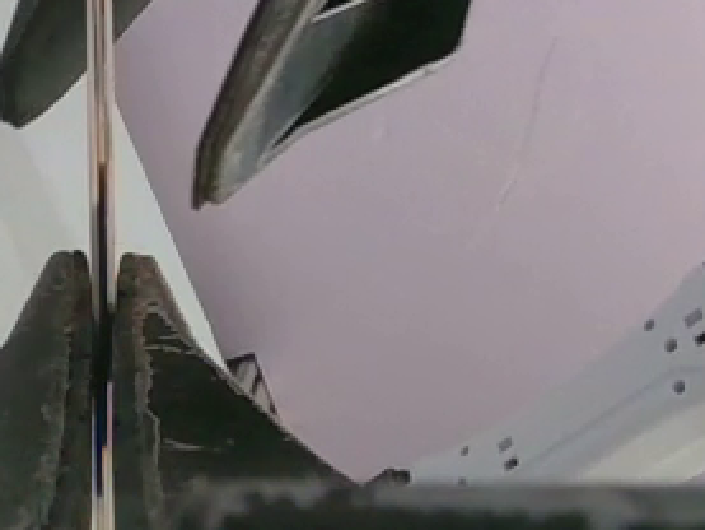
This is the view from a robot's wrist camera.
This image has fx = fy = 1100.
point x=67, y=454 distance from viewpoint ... 81 millimetres.
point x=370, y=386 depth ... 920 millimetres.
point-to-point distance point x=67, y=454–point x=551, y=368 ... 845 millimetres.
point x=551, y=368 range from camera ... 907 millimetres.
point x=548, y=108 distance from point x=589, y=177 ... 60 millimetres.
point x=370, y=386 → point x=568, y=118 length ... 261 millimetres.
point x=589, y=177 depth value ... 862 millimetres.
